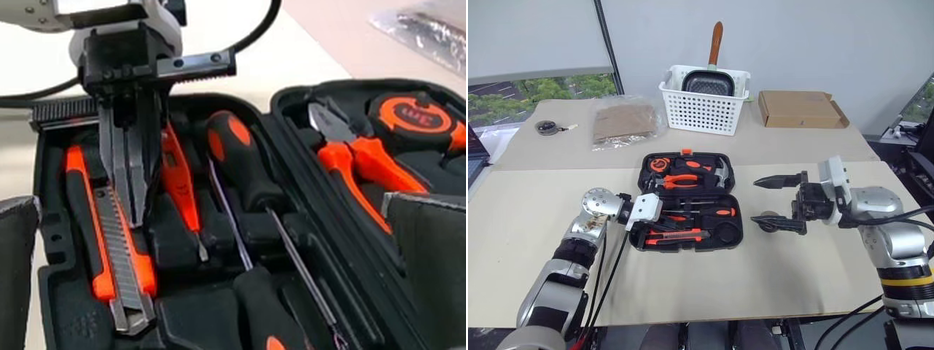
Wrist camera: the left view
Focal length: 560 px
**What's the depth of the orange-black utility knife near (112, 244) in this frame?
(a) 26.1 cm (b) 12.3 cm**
a

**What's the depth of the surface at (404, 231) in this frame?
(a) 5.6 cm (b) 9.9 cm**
b

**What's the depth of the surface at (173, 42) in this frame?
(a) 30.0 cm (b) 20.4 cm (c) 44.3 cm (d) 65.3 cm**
a

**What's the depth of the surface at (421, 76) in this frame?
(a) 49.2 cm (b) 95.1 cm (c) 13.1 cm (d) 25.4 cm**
a

